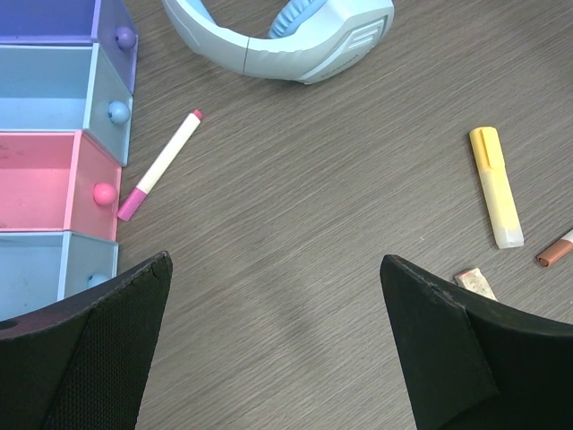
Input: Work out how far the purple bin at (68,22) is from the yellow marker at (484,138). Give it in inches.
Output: approximately 16.4in
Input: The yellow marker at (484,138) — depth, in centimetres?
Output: approximately 32.9cm
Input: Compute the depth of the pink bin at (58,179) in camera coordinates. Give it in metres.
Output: approximately 0.315m
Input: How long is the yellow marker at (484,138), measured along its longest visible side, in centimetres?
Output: approximately 11.5cm
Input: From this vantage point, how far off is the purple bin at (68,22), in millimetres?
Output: approximately 338mm
